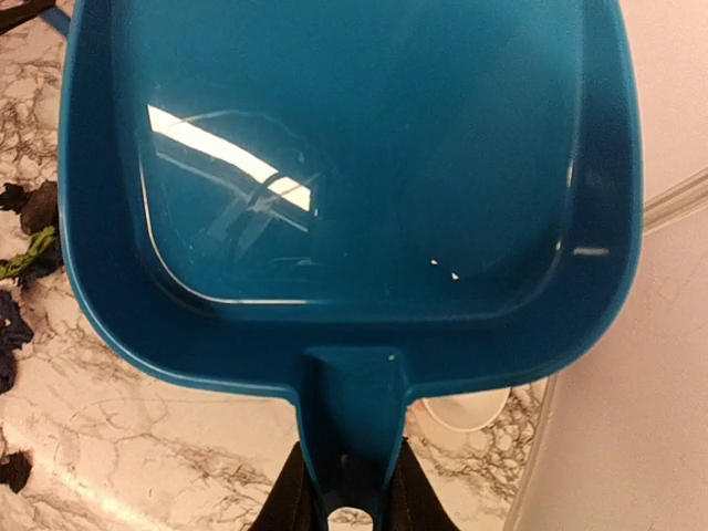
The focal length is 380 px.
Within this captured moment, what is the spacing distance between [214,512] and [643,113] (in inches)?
26.30

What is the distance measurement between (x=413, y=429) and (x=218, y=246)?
37.1 centimetres

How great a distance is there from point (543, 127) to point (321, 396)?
0.07 meters

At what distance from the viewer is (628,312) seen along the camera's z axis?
0.46 meters

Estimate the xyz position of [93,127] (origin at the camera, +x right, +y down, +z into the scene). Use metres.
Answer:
(-0.053, -0.028, 0.065)

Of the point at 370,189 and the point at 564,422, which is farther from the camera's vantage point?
the point at 564,422

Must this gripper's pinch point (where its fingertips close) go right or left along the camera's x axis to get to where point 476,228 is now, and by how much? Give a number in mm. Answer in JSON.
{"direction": "right", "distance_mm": 28}

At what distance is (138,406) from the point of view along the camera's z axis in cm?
30.9

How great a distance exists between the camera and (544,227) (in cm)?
8.0

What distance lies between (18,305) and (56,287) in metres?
0.05

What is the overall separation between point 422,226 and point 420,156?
1.5cm

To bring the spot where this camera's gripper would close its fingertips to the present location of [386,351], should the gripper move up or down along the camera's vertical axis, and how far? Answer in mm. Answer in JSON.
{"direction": "up", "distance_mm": 35}

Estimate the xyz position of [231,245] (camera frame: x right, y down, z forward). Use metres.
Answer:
(-0.025, -0.004, 0.081)

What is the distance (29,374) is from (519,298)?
41.7 centimetres

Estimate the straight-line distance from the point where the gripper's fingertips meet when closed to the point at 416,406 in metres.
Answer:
0.33

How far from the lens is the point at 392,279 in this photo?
0.08 meters

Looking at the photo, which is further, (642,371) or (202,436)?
(642,371)

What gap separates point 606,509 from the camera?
1.036 ft

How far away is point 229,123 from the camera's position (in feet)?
0.25

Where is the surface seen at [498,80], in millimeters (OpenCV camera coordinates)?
(34, -41, 74)

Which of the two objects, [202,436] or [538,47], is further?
[202,436]

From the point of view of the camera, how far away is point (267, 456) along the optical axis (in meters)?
0.33

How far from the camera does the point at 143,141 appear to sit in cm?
7.6

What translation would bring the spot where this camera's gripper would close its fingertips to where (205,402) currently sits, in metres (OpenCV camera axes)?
(-0.134, 0.081, 0.238)

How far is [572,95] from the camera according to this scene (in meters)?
0.07

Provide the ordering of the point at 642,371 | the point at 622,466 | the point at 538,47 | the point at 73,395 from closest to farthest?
the point at 538,47
the point at 73,395
the point at 622,466
the point at 642,371

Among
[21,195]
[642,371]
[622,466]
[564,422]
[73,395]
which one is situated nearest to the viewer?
[73,395]
